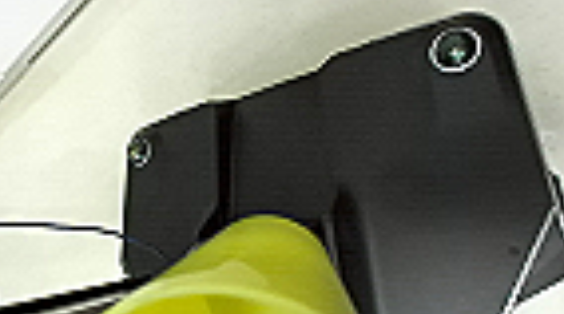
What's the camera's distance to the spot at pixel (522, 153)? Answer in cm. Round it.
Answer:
Its depth is about 38 cm.
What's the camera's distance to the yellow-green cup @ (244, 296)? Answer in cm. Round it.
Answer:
Its depth is about 10 cm.
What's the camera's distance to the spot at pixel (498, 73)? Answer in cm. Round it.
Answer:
Its depth is about 40 cm.
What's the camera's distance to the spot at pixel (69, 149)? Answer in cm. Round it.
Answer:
Its depth is about 120 cm.
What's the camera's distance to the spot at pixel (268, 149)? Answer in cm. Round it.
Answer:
Its depth is about 59 cm.
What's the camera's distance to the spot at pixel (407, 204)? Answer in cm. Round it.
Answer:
Its depth is about 42 cm.
